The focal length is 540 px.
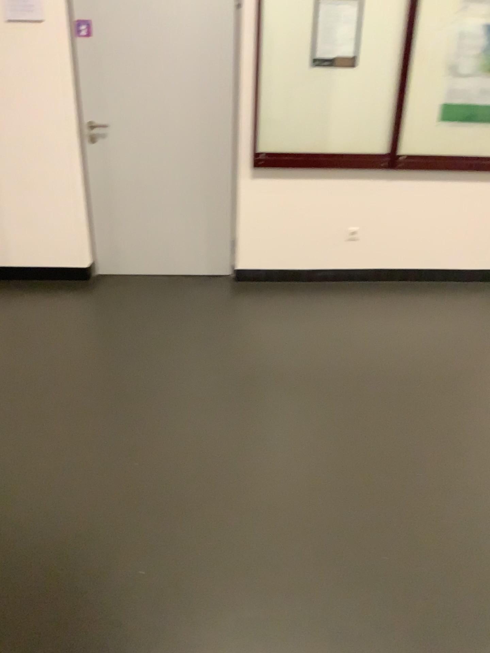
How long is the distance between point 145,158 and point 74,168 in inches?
18.3

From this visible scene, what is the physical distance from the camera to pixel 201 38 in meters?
3.33

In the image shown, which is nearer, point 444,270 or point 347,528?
point 347,528

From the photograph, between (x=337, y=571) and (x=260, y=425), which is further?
(x=260, y=425)

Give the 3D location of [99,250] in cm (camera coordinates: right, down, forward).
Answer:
(-102, -49, 386)

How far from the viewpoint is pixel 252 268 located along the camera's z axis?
3.85 m

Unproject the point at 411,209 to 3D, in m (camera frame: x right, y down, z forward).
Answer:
(1.16, -0.76, 3.78)

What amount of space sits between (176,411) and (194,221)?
176cm

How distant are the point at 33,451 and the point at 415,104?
300 cm

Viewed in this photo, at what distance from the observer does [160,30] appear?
3297 mm

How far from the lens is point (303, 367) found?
2814 millimetres

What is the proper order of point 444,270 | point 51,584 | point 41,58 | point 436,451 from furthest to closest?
point 444,270 → point 41,58 → point 436,451 → point 51,584

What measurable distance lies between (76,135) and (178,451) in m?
2.29

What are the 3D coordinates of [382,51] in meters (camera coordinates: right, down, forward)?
(0.85, -1.64, 3.32)

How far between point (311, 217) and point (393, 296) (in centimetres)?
78

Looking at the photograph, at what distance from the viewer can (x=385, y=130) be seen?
3.51 metres

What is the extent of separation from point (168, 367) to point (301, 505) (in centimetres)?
112

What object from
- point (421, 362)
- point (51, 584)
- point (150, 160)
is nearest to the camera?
point (51, 584)

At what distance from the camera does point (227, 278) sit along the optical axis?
3926 millimetres

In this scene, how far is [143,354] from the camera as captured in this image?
2893 millimetres

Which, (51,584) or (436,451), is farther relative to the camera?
(436,451)

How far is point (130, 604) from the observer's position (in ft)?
5.08

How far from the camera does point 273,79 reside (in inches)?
132
